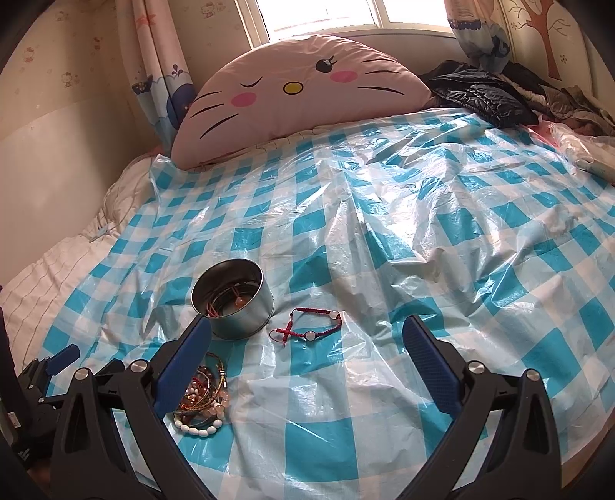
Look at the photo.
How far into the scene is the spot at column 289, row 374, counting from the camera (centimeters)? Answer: ~21.1cm.
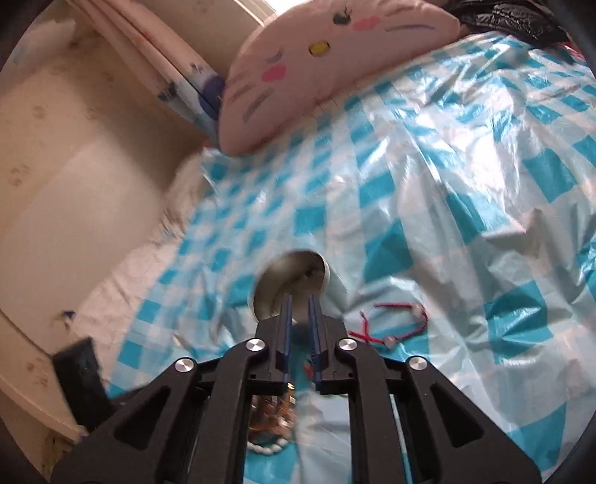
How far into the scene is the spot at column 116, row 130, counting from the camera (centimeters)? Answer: ~77.9cm.
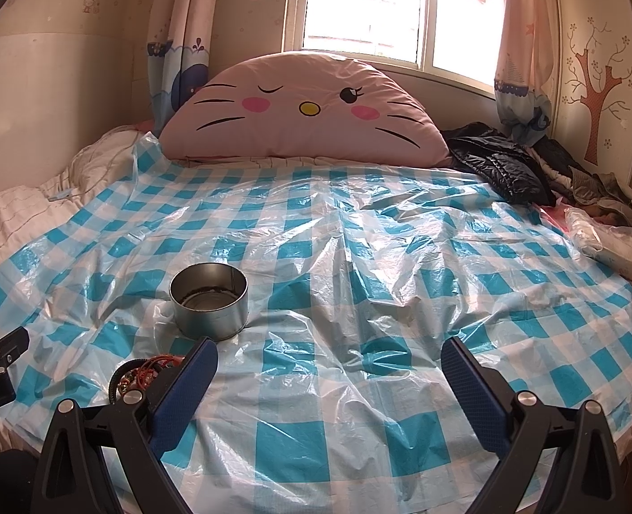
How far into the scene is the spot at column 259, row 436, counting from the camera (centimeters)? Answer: ~18.7cm.
